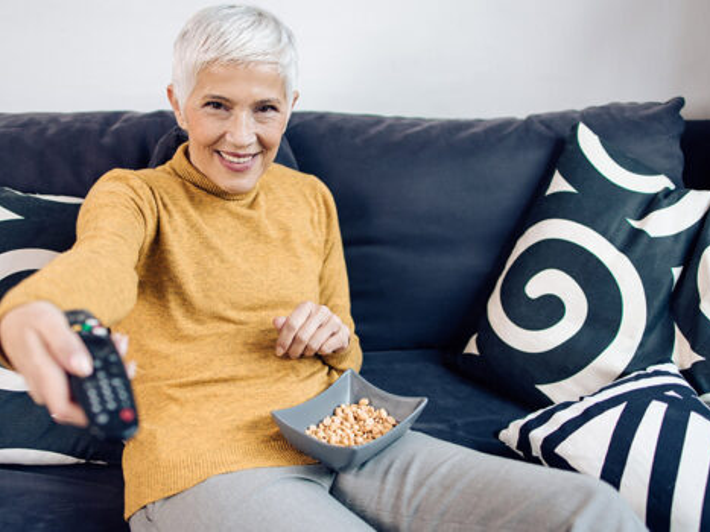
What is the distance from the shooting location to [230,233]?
1.12 m

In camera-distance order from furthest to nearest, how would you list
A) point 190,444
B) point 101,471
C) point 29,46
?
1. point 29,46
2. point 101,471
3. point 190,444

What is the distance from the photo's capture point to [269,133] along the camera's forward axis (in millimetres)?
1092

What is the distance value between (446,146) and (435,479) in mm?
863

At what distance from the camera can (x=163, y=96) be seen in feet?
5.86

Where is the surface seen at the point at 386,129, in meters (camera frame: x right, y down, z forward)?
(0.08, -0.34, 1.59)

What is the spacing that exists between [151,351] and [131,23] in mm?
1100

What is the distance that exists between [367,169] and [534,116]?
48 cm

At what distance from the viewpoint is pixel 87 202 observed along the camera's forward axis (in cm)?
96

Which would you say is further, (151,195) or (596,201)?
(596,201)

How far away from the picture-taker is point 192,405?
3.28 feet

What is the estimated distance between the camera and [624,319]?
1.36 metres

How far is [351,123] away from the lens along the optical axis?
160cm

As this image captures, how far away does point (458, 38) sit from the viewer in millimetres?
1961

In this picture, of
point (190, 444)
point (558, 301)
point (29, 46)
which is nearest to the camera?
point (190, 444)

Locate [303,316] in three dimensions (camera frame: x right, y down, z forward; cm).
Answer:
(-9, 8, 104)

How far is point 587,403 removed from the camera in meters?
1.21

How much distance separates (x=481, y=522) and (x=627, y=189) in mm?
865

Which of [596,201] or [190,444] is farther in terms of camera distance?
[596,201]

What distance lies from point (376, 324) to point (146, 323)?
0.68 meters

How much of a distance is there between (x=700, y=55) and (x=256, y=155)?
1.63 metres

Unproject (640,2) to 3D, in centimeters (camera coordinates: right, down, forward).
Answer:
(88, -81, 202)

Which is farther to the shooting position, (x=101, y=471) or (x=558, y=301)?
(x=558, y=301)
